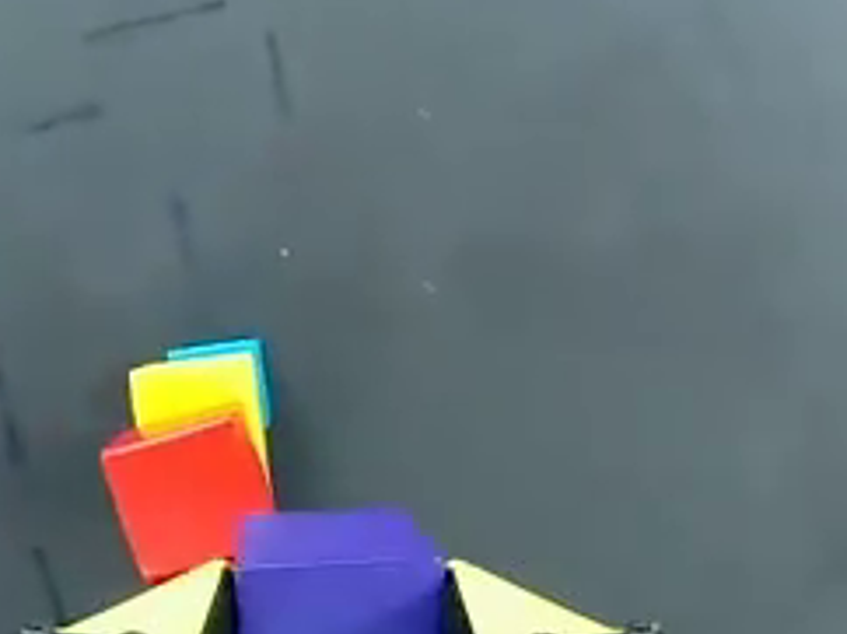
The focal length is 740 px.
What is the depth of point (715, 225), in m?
0.281
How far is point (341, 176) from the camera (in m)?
0.273
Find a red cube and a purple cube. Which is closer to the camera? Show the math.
Red cube: pixel (187, 488), depth ≈ 14.7 cm
Purple cube: pixel (337, 583), depth ≈ 9.5 cm
Depths: 9.5 < 14.7
Closer: purple cube
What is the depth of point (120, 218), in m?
0.267
